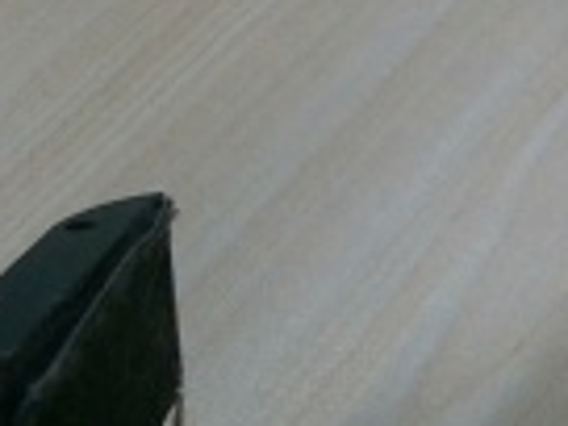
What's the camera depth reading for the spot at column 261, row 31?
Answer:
About 17.7 centimetres
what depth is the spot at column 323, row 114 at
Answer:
About 16.6 centimetres
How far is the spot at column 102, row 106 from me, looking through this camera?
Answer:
About 17.5 centimetres
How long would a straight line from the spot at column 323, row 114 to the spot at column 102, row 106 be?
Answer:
About 4.2 centimetres
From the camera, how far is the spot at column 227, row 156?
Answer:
About 16.5 centimetres
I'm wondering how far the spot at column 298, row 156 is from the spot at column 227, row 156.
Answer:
About 1.3 centimetres
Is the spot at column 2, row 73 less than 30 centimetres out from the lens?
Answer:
Yes
